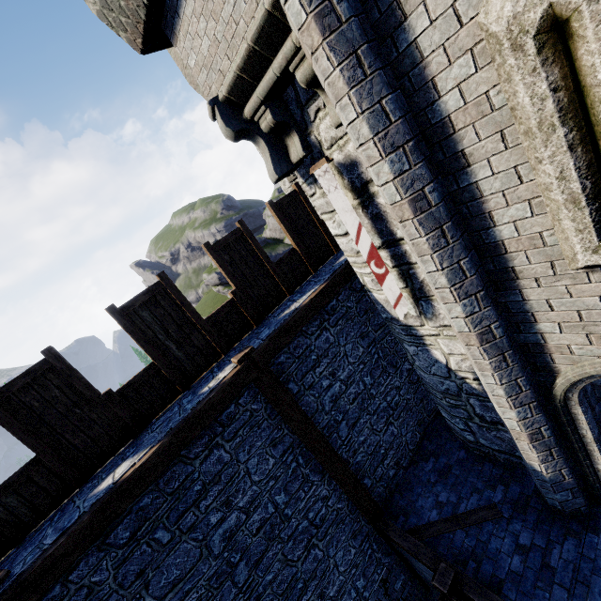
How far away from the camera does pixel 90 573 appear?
13.2 ft

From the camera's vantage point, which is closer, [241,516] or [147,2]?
[147,2]

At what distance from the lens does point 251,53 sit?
3.56 metres

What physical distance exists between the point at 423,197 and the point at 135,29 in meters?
4.59

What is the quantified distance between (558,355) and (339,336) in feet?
12.1

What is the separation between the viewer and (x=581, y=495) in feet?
15.9

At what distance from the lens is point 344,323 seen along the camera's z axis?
6.72m

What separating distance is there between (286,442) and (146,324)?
3.44 m

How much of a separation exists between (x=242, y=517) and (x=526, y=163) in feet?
21.0

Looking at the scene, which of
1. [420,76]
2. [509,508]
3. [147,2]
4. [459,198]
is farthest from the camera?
[509,508]

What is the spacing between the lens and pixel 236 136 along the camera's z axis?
4.64 metres

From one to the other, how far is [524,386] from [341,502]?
4.38 metres

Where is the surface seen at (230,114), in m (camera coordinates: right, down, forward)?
(-1.02, -2.72, 4.39)

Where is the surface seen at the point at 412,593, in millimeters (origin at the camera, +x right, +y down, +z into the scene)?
(2702, 7065, 7234)

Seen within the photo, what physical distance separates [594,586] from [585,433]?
2.18 m

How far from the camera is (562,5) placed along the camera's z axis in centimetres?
209

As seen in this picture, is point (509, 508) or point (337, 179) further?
point (509, 508)

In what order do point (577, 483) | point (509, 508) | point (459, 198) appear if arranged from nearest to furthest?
point (459, 198), point (577, 483), point (509, 508)

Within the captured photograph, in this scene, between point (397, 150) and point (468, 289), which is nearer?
point (397, 150)

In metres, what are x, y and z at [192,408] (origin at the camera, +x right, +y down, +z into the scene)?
(-1.76, 1.76, 4.88)

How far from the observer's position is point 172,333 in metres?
5.72

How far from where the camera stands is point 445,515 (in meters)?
6.12

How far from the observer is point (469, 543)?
5535 millimetres
